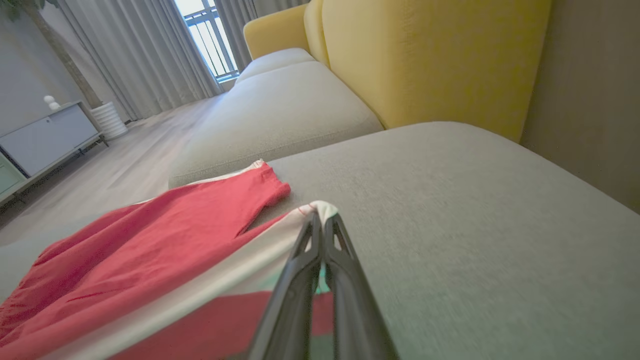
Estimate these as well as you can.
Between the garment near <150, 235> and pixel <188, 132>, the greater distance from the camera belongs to pixel <188, 132>.
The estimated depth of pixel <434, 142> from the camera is 35 cm.
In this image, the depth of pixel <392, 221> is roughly 24 cm.
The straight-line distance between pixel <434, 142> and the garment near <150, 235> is 38 cm.
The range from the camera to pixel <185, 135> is 218 cm.
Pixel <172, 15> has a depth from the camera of 289 cm.
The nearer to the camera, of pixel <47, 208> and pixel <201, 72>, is pixel <47, 208>.
